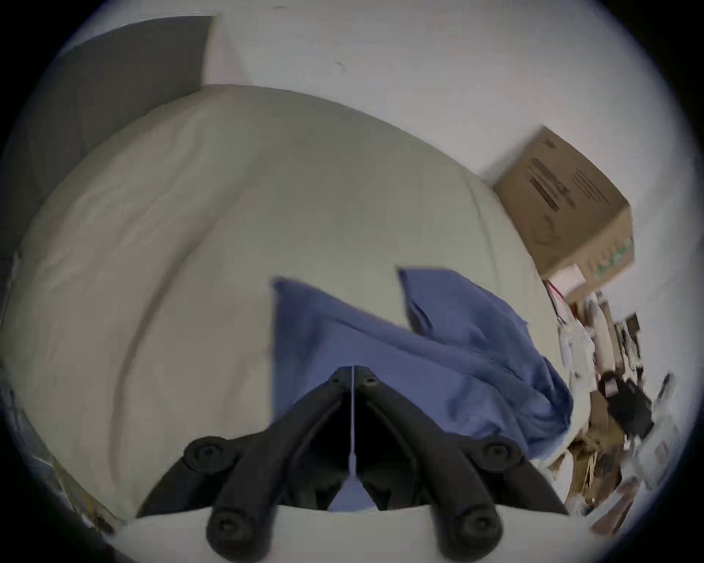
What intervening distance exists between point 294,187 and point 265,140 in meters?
0.163

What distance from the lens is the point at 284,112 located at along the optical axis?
0.421 meters

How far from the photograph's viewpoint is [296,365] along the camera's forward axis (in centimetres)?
16.8

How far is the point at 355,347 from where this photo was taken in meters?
0.194

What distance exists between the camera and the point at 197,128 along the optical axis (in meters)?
0.277

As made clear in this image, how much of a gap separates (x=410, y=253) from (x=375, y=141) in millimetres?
404

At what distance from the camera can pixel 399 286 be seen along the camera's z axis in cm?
25.7

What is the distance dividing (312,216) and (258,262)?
0.099 meters

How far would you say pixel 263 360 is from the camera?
16.0 cm

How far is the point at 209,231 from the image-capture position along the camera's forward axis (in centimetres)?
19.4

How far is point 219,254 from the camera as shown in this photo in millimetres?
188

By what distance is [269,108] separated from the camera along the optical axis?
417 millimetres

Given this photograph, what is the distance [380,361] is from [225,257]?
0.191m

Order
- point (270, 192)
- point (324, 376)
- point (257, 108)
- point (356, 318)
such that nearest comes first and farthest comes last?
point (324, 376) → point (356, 318) → point (270, 192) → point (257, 108)

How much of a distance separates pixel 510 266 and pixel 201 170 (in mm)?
692

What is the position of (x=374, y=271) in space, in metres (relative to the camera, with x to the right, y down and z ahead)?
(0.027, -0.013, 0.253)

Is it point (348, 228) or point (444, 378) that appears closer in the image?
point (444, 378)

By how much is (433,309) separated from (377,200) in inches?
7.88

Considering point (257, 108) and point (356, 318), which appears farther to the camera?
point (257, 108)

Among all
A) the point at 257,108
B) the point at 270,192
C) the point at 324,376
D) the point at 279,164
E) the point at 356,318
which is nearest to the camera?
the point at 324,376

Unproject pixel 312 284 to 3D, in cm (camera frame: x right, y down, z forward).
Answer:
(-4.1, 0.2, 21.4)

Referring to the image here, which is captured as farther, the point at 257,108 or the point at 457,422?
the point at 257,108

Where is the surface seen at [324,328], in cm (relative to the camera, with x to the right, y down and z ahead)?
(-2.6, 4.3, 19.2)
